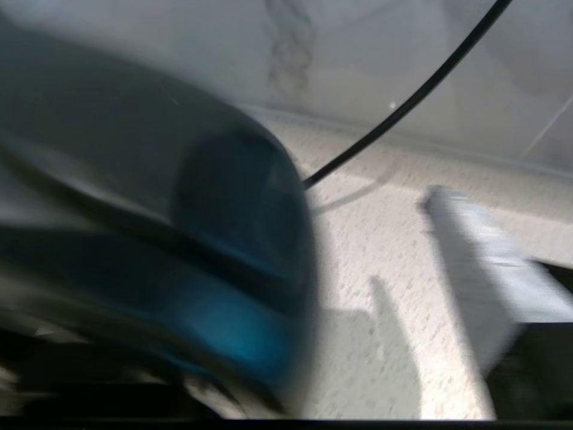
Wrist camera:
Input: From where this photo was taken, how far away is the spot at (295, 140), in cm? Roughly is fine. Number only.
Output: 34
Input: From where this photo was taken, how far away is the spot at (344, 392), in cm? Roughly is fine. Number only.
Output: 27
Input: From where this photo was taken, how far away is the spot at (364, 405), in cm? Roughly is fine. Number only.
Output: 27
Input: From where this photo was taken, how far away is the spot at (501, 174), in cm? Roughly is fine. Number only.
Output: 34
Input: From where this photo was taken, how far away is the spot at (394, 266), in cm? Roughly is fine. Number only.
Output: 34
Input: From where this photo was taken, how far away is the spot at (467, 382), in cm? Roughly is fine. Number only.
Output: 28
